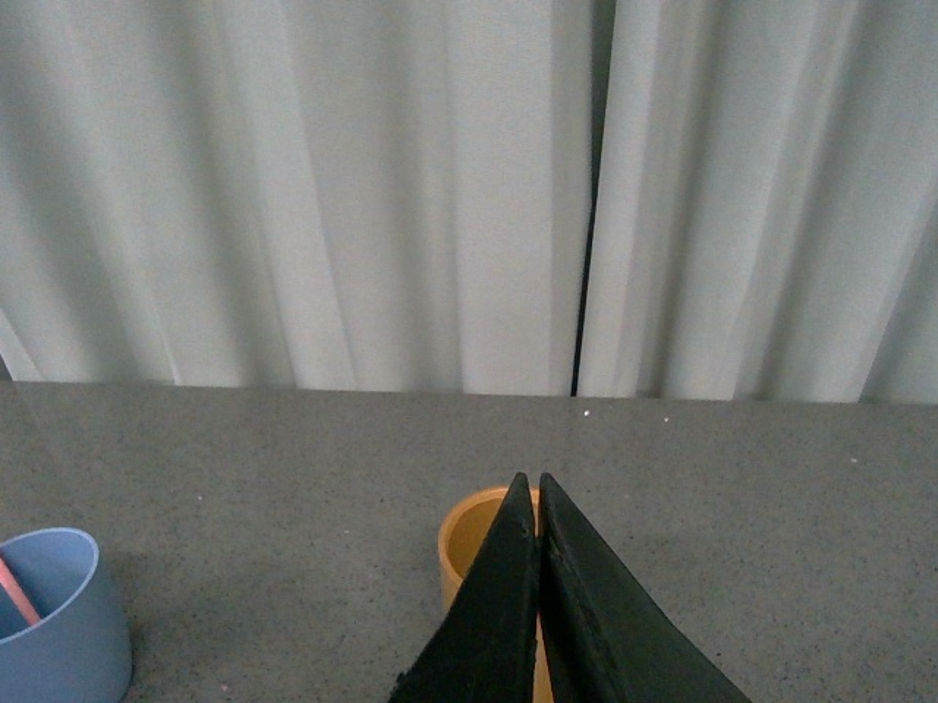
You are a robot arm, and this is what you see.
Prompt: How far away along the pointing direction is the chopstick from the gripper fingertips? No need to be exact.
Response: Roughly 15 centimeters ahead of the tips.

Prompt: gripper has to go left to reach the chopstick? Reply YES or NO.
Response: YES

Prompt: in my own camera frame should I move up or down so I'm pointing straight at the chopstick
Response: Nudge it down.

